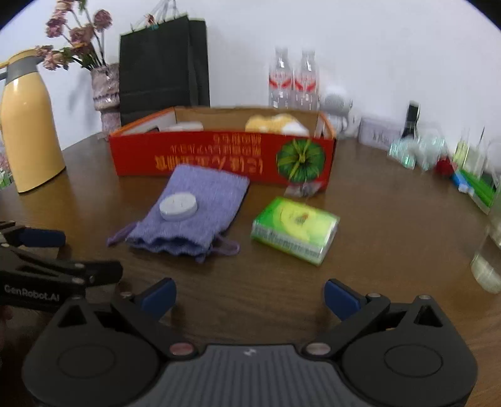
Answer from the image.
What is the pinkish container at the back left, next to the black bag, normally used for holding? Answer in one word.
Flowers
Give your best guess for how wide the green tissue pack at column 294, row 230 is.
0.07 meters
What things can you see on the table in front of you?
I can see a yellow jug, a vase of flowers, a black paper bag, a red box, a purple cloth pouch, a green packet, clear bottles and some other clutter.
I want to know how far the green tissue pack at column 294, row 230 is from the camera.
0.19 meters
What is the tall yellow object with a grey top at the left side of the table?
It is a yellow thermal jug with a handle.
